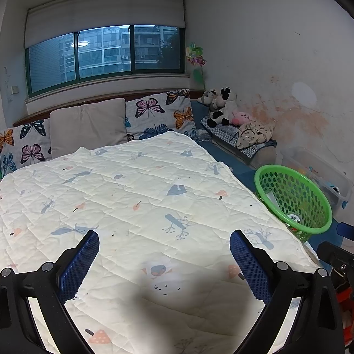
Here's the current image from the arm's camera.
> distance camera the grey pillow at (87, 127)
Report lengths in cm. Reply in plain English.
Along the camera's viewing axis, the grey pillow at (87, 127) is 100.3 cm out.
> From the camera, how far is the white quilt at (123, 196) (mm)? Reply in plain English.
The white quilt at (123, 196) appears at a camera distance of 345 mm.
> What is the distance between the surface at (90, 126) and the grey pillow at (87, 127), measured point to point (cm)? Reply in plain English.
The estimated distance from the grey pillow at (87, 127) to the surface at (90, 126) is 2.1 cm.
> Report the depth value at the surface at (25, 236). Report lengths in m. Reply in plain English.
From the viewpoint of this photo, the surface at (25, 236) is 0.223 m away.
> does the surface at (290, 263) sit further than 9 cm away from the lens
yes
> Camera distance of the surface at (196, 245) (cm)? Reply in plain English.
The camera sees the surface at (196, 245) at a depth of 25.1 cm.
